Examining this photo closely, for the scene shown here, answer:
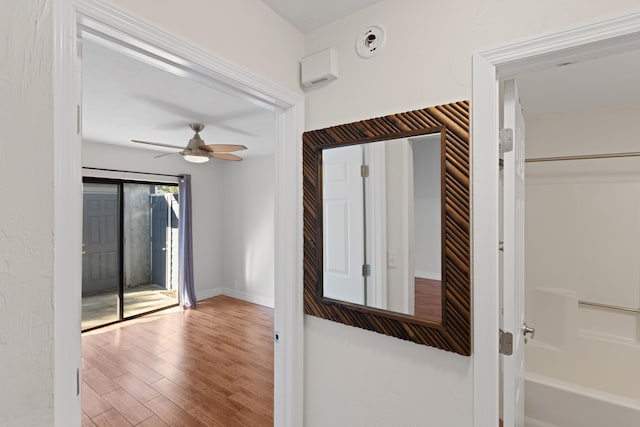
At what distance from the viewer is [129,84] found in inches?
85.0

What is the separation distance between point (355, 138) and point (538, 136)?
2.25 meters

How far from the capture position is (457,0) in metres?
1.12

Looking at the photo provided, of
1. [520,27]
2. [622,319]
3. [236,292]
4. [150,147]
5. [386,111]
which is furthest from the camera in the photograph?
[236,292]

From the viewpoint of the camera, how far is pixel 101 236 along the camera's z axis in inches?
160

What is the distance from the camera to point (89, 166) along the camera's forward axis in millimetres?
3848

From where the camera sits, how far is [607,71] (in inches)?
70.7

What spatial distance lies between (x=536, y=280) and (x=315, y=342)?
2308 millimetres

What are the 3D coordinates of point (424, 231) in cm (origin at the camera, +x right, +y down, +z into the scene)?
(43, 7, 123)

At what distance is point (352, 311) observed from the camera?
4.51 ft

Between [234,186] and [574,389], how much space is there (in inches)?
196

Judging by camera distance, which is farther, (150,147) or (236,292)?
(236,292)

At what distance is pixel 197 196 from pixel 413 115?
15.4ft

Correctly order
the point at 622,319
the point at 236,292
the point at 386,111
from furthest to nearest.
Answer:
the point at 236,292 > the point at 622,319 > the point at 386,111

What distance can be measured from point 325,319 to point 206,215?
4.39 m

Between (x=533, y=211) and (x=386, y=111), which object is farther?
(x=533, y=211)

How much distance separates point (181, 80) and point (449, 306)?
2.15 metres

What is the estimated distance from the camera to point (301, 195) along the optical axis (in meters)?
1.53

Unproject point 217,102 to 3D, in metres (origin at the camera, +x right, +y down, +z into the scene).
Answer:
(-0.86, -0.93, 2.53)

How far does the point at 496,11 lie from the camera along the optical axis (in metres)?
1.05

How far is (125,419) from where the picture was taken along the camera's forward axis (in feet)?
7.38

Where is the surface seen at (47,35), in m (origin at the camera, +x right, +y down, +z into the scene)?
(-0.66, -0.43, 0.73)

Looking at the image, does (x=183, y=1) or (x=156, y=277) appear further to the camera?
(x=156, y=277)
